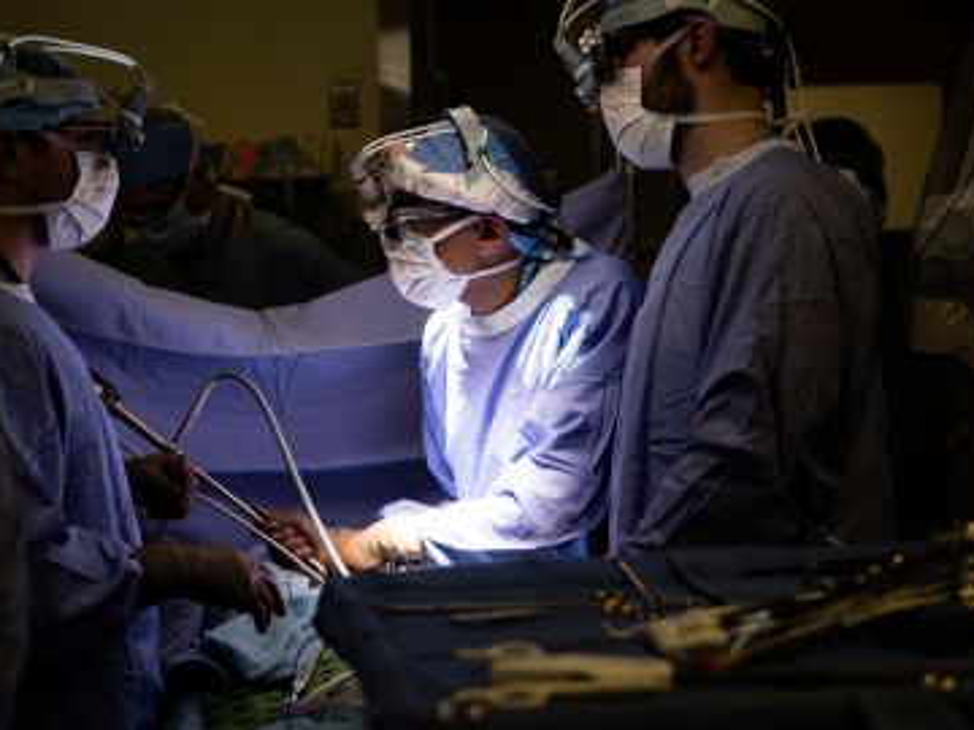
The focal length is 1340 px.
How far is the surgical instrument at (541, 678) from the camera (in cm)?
113.3
